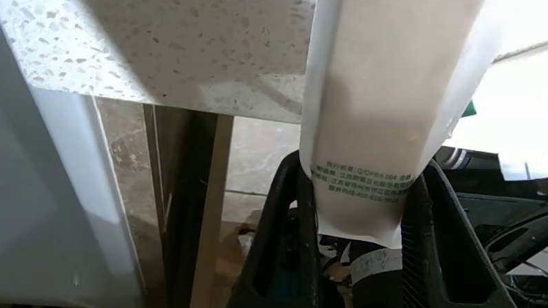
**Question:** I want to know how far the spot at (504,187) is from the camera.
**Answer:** It's roughly 35.5 centimetres from the lens.

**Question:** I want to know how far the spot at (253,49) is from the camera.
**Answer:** It's roughly 21.8 centimetres from the lens.

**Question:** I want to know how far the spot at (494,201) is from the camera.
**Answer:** It's roughly 35.6 centimetres from the lens.

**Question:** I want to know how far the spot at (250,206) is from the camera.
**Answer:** It's roughly 151.8 centimetres from the lens.

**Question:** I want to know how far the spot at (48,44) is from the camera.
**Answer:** It's roughly 22.4 centimetres from the lens.

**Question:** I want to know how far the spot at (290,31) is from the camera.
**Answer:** It's roughly 20.7 centimetres from the lens.

